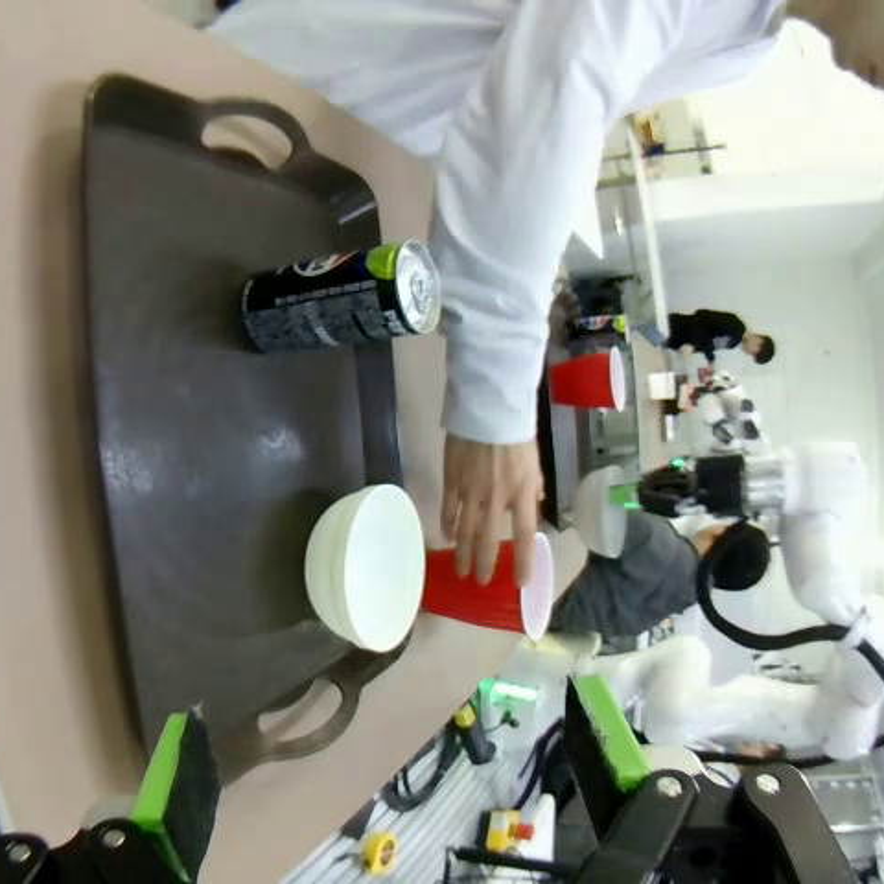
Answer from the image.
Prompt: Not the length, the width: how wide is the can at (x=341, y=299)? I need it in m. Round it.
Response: 0.05 meters.

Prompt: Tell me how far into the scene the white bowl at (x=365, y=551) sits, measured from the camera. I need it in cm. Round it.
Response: 42 centimeters.

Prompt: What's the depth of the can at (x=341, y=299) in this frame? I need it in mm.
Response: 362 millimeters.

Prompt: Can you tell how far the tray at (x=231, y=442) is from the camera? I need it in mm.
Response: 412 millimeters.

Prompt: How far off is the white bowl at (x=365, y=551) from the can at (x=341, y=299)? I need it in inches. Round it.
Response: 6 inches.

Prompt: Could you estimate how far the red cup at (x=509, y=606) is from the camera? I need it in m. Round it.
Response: 0.49 meters.

